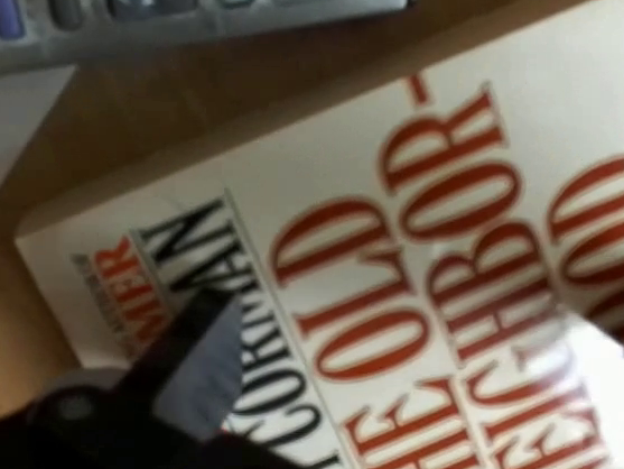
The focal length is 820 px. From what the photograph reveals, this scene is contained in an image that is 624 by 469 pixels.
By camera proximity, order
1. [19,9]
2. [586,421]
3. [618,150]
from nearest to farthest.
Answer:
[19,9], [618,150], [586,421]

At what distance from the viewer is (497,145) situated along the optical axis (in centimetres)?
14.4

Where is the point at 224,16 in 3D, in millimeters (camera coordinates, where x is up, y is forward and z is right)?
(36, 134, -15)

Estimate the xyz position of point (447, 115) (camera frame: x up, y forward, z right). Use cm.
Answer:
(2.0, 14.0, 2.3)

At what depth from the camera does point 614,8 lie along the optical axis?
138 mm

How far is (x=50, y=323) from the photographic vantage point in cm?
16.1

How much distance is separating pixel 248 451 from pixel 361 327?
63 millimetres

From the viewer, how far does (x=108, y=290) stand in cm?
14.3

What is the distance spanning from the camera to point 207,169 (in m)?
0.138

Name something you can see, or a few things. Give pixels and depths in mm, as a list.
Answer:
- white book (546, 207): 149 mm

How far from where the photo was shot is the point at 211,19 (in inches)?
5.28

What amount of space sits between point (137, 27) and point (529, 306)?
3.44 inches

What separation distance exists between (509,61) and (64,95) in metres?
0.079

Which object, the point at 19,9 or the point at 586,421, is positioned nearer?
the point at 19,9

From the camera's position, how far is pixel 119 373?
117 mm

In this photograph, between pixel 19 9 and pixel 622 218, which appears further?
pixel 622 218

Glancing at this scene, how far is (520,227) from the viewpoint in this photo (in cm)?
15.0
